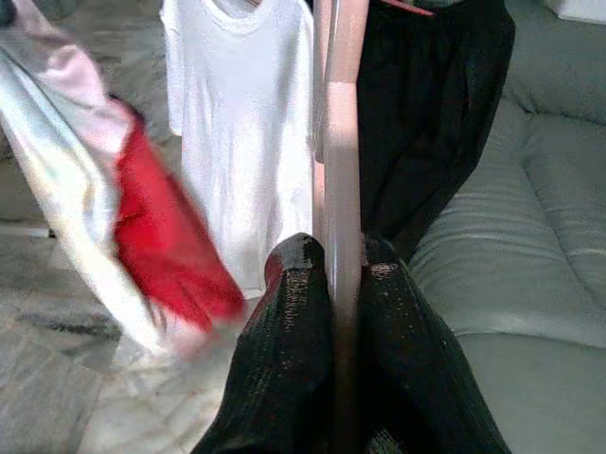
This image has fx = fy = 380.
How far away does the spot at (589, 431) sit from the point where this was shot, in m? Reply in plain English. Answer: It's 0.414 meters away.
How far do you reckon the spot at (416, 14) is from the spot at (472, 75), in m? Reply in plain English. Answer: roughly 0.115 meters
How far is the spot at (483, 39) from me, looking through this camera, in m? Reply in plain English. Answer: Maybe 0.444 meters.
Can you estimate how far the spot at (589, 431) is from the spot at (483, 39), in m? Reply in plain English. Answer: My estimate is 0.454 meters.
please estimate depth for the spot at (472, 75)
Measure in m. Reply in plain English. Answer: About 0.465 meters from the camera.
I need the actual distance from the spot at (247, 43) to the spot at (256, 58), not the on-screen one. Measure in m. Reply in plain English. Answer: It comes to 0.023 meters.
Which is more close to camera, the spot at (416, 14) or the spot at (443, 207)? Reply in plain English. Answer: Going with the spot at (416, 14).
